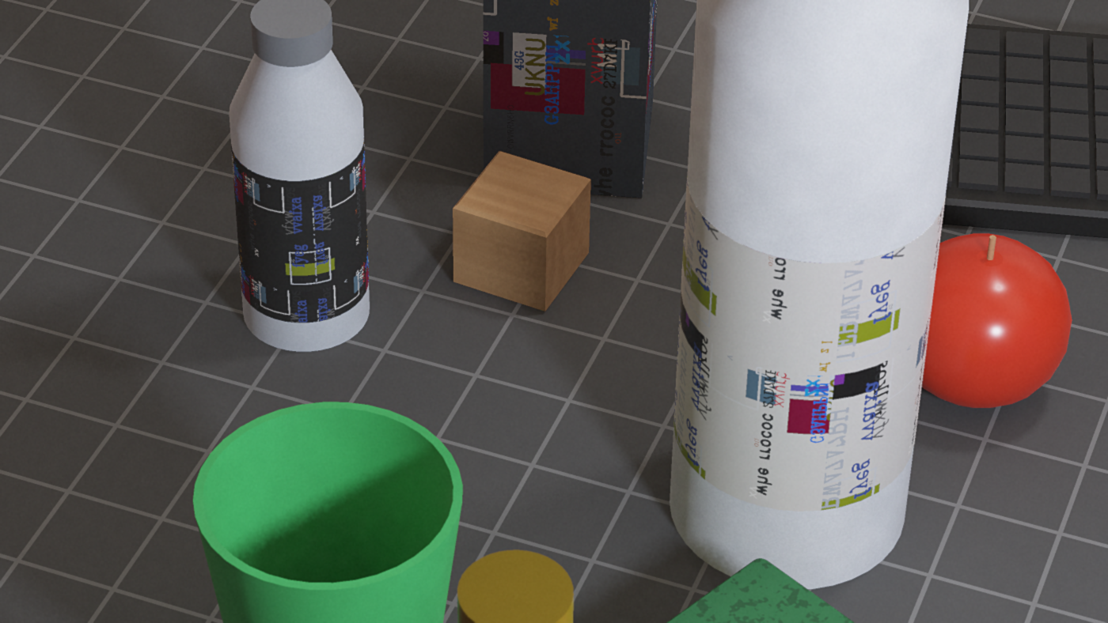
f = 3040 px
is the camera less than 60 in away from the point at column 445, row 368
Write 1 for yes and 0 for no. 1
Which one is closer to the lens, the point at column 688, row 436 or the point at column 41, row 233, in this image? point at column 688, row 436
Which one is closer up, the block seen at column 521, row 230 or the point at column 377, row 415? point at column 377, row 415
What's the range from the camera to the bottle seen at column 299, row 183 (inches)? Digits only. 45.0
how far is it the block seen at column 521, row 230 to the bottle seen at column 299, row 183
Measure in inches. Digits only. 3.9
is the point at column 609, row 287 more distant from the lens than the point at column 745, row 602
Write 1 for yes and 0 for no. 1
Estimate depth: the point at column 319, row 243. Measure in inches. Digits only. 45.9
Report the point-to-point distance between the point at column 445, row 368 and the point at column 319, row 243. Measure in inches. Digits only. 2.9
